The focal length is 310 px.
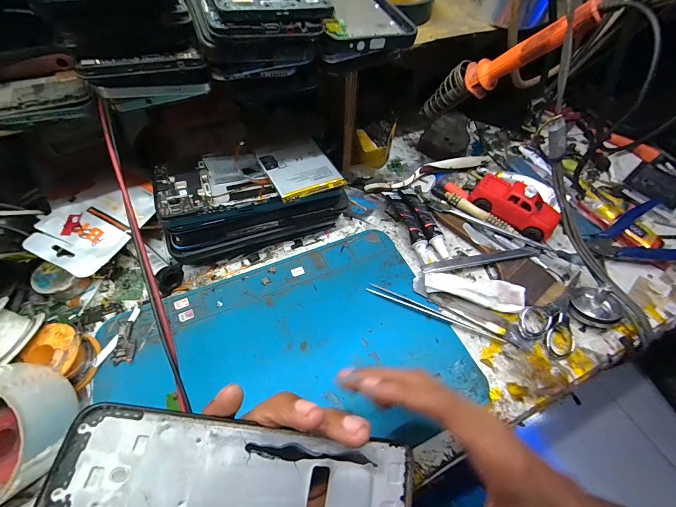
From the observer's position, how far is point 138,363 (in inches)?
10.18

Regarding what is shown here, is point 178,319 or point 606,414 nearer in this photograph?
point 178,319

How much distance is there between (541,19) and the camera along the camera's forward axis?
32.9 cm

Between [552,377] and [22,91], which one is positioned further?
[552,377]

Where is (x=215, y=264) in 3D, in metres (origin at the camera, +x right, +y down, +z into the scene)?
(-0.128, 0.011, 0.320)

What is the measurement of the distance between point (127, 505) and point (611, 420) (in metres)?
1.43

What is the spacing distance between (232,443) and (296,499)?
0.04 metres

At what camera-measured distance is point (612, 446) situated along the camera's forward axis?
1004mm

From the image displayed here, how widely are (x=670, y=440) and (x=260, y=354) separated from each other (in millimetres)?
1422

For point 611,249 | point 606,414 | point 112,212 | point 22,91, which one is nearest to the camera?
point 22,91

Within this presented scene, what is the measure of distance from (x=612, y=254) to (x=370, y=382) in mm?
329

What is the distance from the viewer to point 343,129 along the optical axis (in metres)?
0.35

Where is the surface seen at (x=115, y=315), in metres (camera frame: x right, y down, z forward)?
(-0.205, 0.057, 0.282)

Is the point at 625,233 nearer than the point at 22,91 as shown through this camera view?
No

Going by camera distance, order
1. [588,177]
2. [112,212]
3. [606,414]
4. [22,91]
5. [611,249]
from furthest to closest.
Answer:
1. [606,414]
2. [588,177]
3. [611,249]
4. [112,212]
5. [22,91]

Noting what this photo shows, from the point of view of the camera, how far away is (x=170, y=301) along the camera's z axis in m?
0.29

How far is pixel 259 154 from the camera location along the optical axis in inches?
11.50

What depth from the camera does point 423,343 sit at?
0.903ft

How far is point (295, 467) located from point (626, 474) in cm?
138.6

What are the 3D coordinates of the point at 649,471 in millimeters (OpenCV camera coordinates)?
(980, 685, 959)

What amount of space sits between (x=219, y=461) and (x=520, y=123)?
0.60 metres

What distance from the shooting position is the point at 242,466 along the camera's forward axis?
0.443 feet

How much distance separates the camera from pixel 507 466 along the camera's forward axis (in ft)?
0.48
